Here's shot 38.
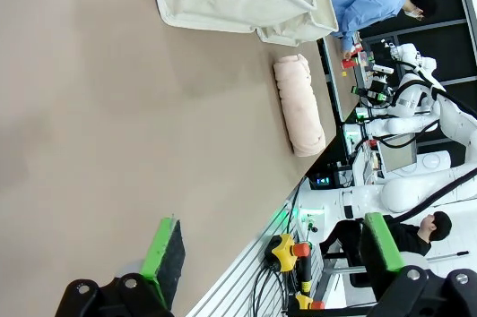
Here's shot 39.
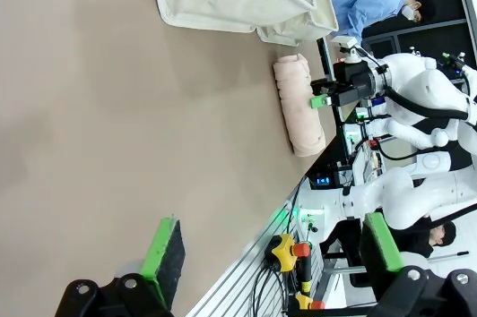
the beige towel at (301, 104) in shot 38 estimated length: 21.6 cm
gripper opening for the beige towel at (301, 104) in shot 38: 7.6 cm
